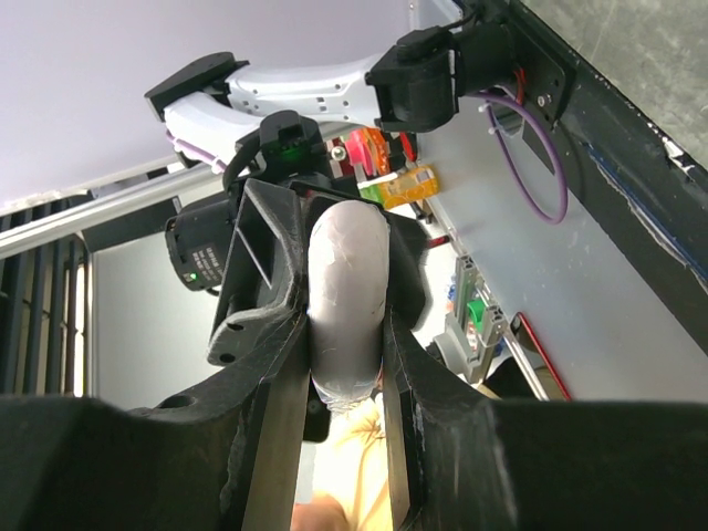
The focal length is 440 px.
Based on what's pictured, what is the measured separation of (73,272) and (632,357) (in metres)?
3.708

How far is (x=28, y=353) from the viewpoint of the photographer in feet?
8.501

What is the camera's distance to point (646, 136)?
0.324 metres

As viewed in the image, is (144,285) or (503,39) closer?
(503,39)

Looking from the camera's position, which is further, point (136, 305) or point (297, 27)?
point (136, 305)

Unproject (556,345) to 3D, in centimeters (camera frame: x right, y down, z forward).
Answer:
(27.4, 11.6, 60.8)

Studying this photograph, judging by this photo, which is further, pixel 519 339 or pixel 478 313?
pixel 478 313

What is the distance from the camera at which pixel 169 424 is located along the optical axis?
4.4cm

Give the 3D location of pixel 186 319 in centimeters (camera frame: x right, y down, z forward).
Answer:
(-121.6, 38.9, 300.1)

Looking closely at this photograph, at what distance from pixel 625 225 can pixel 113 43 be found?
684mm

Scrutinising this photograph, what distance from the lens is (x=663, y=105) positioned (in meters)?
0.301

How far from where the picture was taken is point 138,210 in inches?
35.57

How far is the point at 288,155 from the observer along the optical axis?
32.3cm

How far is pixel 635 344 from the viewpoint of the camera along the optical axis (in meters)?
0.426

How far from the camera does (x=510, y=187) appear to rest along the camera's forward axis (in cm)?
57.4

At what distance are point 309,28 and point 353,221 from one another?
2.148 feet

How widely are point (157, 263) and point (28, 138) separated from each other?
9.294 feet
